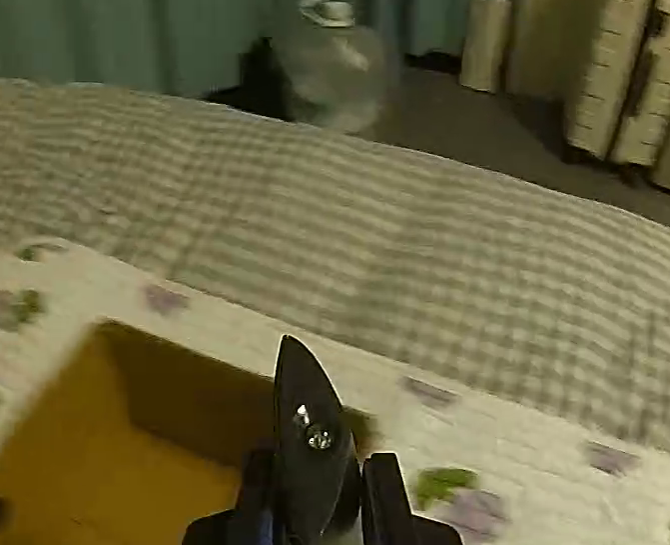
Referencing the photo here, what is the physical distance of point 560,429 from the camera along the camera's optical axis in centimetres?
44.3

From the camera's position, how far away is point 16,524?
0.348 meters

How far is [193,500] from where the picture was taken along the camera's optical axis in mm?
414

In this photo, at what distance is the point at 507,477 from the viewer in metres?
0.417

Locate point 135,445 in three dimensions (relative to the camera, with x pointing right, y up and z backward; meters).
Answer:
(-0.151, -0.131, -0.438)

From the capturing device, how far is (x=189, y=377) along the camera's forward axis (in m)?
0.383

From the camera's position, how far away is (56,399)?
36.9cm

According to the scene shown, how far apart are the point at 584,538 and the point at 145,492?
31.8cm

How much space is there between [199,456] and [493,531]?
220 millimetres

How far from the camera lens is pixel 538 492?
0.407m

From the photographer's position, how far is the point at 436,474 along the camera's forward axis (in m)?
0.420

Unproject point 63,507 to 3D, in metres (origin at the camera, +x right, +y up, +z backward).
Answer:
(-0.196, -0.169, -0.393)

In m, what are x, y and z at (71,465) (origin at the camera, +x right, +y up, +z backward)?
(-0.188, -0.137, -0.396)

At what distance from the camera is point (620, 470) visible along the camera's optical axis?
414 millimetres
